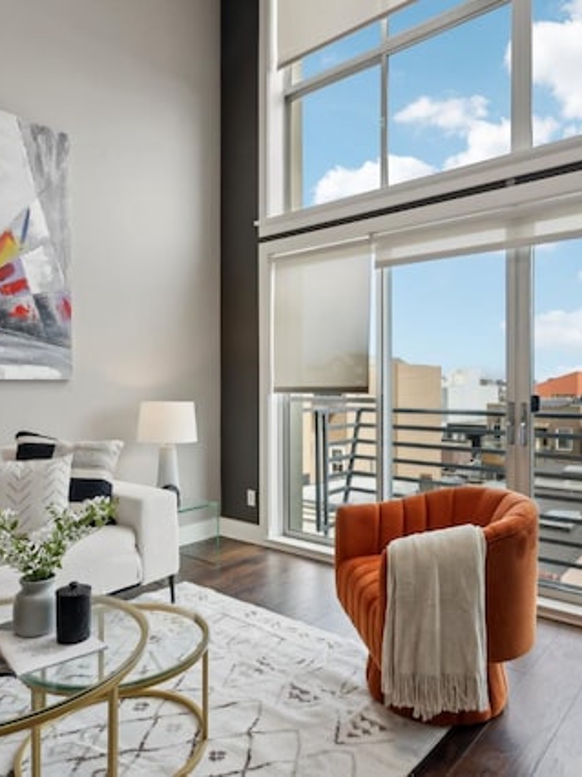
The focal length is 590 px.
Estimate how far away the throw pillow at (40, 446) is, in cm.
301.6
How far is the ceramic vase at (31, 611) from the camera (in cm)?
169.0
